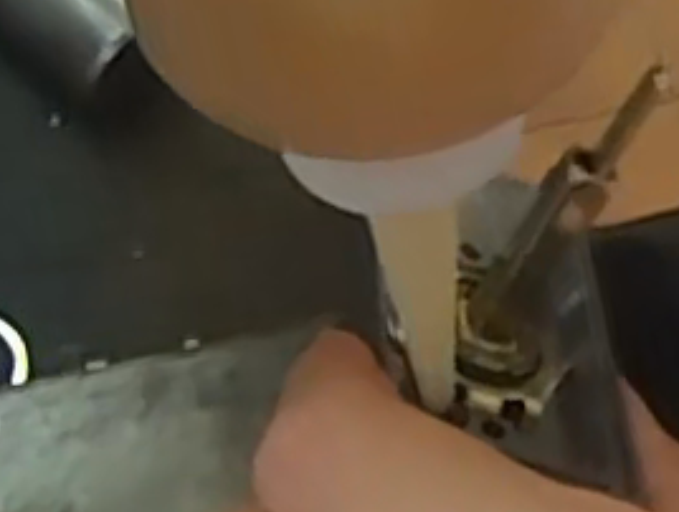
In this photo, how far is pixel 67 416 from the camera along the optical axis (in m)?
0.299

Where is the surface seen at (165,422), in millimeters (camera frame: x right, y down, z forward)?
(-34, 33, 298)

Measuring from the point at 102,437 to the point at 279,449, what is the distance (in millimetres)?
118

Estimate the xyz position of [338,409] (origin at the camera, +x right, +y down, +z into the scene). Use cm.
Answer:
(0.0, 1.9, 18.2)

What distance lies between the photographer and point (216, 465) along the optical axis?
0.295m

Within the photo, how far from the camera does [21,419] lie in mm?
298

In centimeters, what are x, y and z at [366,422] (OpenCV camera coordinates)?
(0.3, 2.0, 18.0)

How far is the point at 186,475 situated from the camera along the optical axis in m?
0.294

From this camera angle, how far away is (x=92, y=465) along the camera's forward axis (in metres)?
0.295

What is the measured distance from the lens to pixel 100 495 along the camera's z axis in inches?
11.50

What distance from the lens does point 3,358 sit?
1.059 feet

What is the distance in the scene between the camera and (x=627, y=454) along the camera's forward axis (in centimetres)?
22.7

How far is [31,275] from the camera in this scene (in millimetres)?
328

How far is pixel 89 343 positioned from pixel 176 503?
4.9 centimetres
